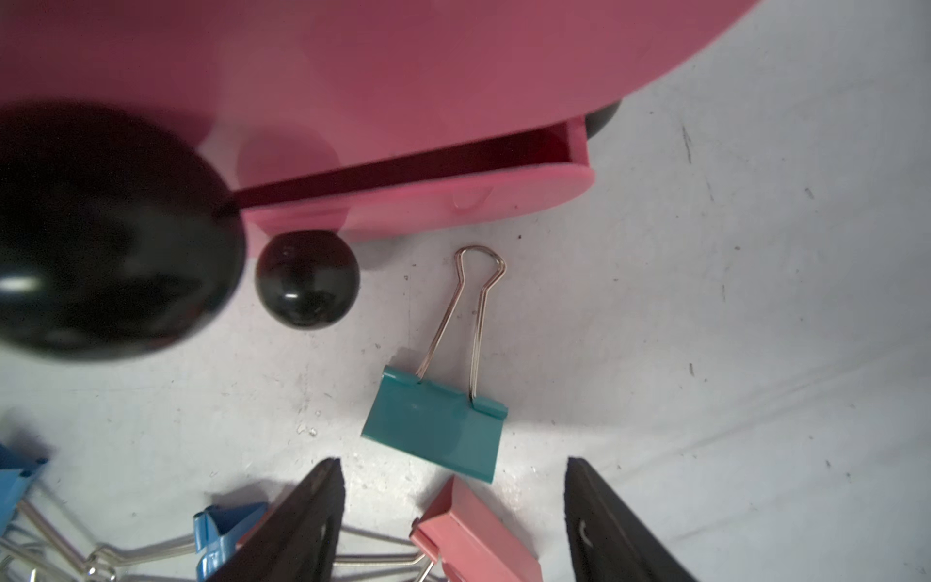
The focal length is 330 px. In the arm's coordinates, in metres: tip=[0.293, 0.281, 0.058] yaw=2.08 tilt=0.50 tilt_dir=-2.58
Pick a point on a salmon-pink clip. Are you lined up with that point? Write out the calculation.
Salmon-pink clip: pixel (473, 533)
Spot straight below the gripper: (457, 441)
Offset right in the picture ≈ 0.007 m
Offset up in the picture ≈ -0.031 m
Picture right, in the arm's axes = (cos(yaw), sin(yaw)) = (cos(2.08), sin(2.08)) = (-0.487, 0.873)
Picture up, in the arm's axes = (-sin(yaw), cos(yaw)) = (-0.873, -0.487)
Move = offset right * picture right + offset up * picture up = 0.007 * (-0.487, 0.873) + (-0.031) * (-0.873, -0.487) = (0.024, 0.021) m
Goal = tip + move = (0.293, 0.281) + (0.024, 0.021) = (0.317, 0.302) m
Length of the move = sqrt(0.024^2 + 0.021^2) = 0.032 m
Lined up (within 0.02 m)? 0.032 >= 0.02, so no
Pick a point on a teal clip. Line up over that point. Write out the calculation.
Teal clip: pixel (436, 428)
Spot straight below the gripper: (457, 441)
Offset right in the picture ≈ -0.008 m
Offset up in the picture ≈ 0.004 m
Picture right, in the arm's axes = (cos(yaw), sin(yaw)) = (cos(2.08), sin(2.08)) = (-0.487, 0.873)
Picture up, in the arm's axes = (-sin(yaw), cos(yaw)) = (-0.873, -0.487)
Move = offset right * picture right + offset up * picture up = -0.008 * (-0.487, 0.873) + 0.004 * (-0.873, -0.487) = (0.000, -0.009) m
Goal = tip + move = (0.293, 0.281) + (0.000, -0.009) = (0.293, 0.272) m
Length of the move = sqrt(0.000^2 + (-0.009)^2) = 0.009 m
Lined up to begin with (within 0.02 m)? 0.009 < 0.02, so yes
